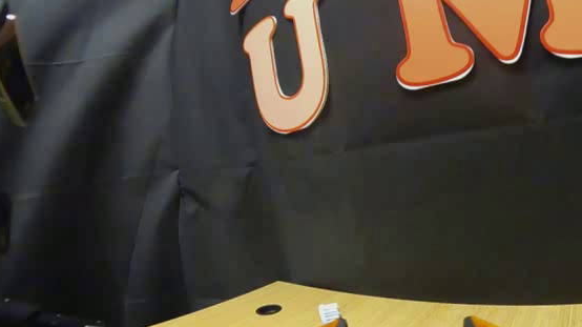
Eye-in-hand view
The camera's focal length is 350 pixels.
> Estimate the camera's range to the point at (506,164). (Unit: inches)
Approximately 14.2 inches
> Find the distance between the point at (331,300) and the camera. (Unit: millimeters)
Approximately 638 millimeters
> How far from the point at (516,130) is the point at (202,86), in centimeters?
Approximately 76.8 centimeters
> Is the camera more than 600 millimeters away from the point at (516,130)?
No
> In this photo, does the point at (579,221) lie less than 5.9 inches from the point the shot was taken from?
No
